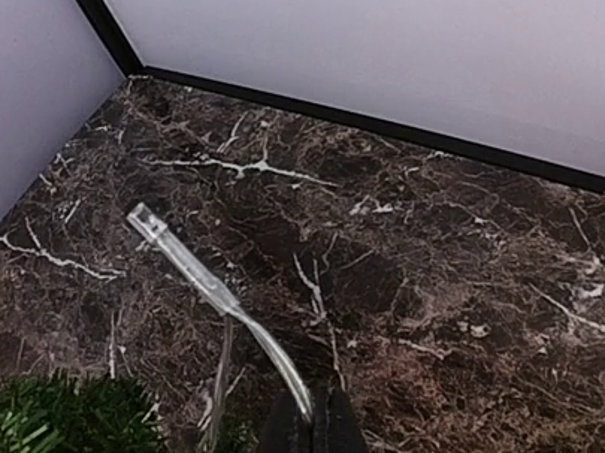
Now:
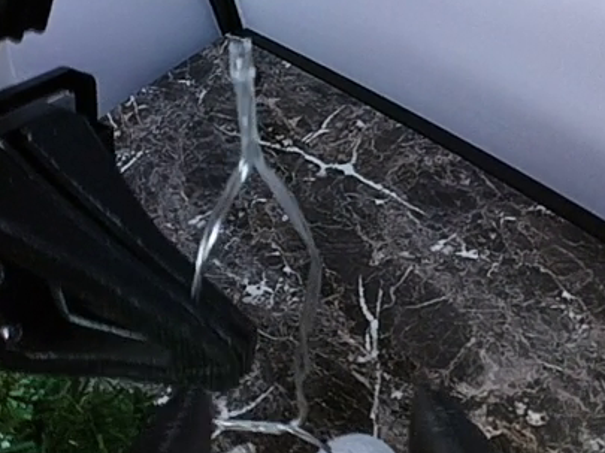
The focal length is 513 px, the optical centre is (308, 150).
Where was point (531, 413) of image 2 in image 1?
[473, 327]
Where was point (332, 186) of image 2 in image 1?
[252, 183]
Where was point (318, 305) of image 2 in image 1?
[265, 287]
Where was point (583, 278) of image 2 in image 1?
[490, 202]
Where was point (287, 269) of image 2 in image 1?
[230, 265]
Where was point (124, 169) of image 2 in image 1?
[68, 219]
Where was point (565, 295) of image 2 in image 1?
[478, 220]
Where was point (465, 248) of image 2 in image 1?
[379, 205]
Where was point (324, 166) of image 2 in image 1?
[241, 169]
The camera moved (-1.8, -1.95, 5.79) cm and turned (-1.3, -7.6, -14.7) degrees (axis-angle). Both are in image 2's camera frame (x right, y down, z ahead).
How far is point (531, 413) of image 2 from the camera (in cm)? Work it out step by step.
Match in image 1: (473, 327)
Lens distortion: too large to triangulate
Depth by eye ≈ 32.5 cm
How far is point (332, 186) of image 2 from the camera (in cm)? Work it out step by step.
Match in image 1: (252, 183)
Lens distortion: small
With the camera's turn undone = (252, 183) rotated by (1.3, 7.6, 14.7) degrees = (315, 165)
Shift in y = 165 - 186 = -21 px
Pixels from centre = 165 - 150 = 15 px
Depth = (focal length × move down - pixels from centre × move ahead) / shift = (513 × (-1.95) - 15 × 5.79) / (-21) = (-1000.35 - 86.85) / (-21) = -1087.2 / (-21) = 51.8 cm
